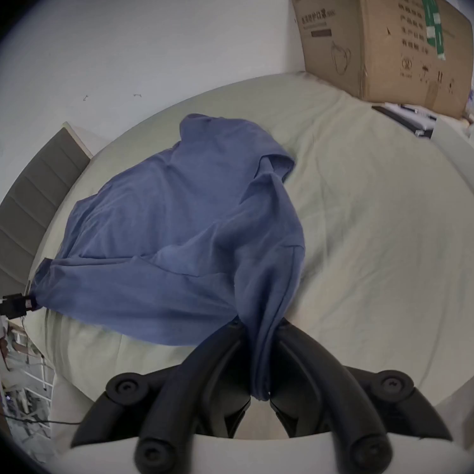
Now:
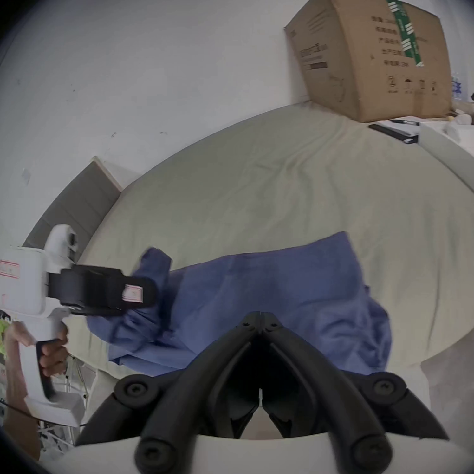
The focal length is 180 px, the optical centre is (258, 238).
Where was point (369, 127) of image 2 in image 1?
[372, 108]
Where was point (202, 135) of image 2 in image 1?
[180, 98]
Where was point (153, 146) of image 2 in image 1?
[126, 109]
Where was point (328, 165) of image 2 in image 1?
[316, 145]
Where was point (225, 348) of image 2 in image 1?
on the gripper
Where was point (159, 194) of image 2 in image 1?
[118, 165]
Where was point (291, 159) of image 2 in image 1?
[270, 131]
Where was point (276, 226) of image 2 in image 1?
hidden
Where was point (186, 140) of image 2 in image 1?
[161, 104]
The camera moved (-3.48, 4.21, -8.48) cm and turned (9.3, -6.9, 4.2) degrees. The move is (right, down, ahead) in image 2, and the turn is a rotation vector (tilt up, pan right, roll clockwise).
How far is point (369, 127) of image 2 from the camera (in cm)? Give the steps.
In image 1: (372, 108)
Lens distortion: too large to triangulate
Estimated depth ~ 41.8 cm
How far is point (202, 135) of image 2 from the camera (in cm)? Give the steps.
In image 1: (180, 98)
Lens distortion: too large to triangulate
Estimated depth ~ 99.6 cm
